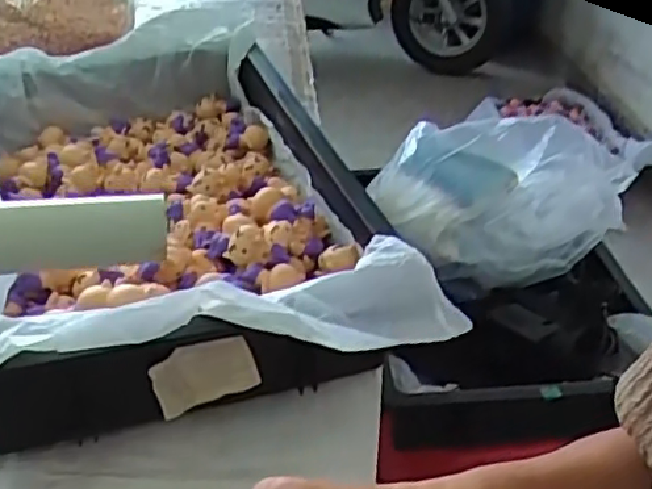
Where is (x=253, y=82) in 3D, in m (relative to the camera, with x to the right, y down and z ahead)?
(-0.074, -0.165, 0.797)

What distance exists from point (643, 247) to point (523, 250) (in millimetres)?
1079

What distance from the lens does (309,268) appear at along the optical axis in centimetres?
59.5

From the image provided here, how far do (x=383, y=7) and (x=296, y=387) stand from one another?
2345 mm

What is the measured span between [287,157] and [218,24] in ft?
0.73

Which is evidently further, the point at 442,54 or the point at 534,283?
the point at 442,54

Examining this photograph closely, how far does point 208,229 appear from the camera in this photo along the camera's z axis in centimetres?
60.2

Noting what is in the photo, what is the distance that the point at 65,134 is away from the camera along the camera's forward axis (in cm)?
79.5

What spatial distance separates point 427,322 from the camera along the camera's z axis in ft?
1.61

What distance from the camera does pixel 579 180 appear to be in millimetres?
891

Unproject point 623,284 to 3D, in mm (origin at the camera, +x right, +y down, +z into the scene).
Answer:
(324, 44, 863)

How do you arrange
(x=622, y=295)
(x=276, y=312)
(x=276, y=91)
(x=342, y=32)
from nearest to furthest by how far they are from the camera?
(x=276, y=312), (x=276, y=91), (x=622, y=295), (x=342, y=32)

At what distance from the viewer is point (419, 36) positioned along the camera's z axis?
8.081 ft

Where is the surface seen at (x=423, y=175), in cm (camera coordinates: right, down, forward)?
(10.9, -7.7, 87.9)

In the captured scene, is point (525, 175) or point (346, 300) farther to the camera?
point (525, 175)

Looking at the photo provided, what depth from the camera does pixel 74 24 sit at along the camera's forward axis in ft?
2.88

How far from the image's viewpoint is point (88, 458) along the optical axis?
19.81 inches

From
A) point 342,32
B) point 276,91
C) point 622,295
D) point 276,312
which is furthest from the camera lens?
point 342,32

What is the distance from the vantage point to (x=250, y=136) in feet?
2.52

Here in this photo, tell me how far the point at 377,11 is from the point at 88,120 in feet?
6.53

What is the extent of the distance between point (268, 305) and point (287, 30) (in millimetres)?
678

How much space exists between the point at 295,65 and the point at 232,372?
0.59 m
